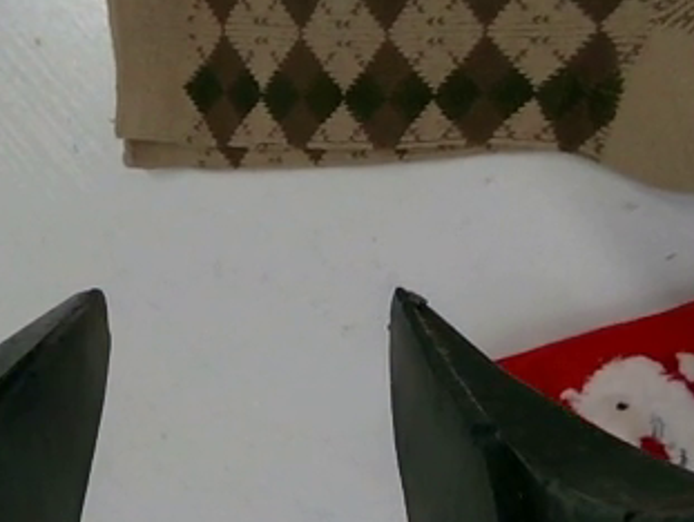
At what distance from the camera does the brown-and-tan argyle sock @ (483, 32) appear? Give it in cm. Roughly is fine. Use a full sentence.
As far as I can tell, the brown-and-tan argyle sock @ (483, 32) is 26 centimeters from the camera.
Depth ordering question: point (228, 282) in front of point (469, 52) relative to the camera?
No
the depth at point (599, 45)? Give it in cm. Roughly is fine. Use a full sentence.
From the viewpoint of this photo, point (599, 45) is 25 centimeters away.
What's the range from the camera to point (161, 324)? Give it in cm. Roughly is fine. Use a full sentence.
Point (161, 324) has a depth from the camera of 32 centimeters.
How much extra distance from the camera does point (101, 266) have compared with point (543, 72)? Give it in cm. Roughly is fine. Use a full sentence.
The depth gap between point (543, 72) and the farther point (101, 266) is 6 centimeters.
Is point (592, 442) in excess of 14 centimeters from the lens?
No
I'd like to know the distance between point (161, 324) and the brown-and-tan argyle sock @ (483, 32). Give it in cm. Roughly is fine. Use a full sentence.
The actual distance between point (161, 324) and the brown-and-tan argyle sock @ (483, 32) is close to 16 centimeters.
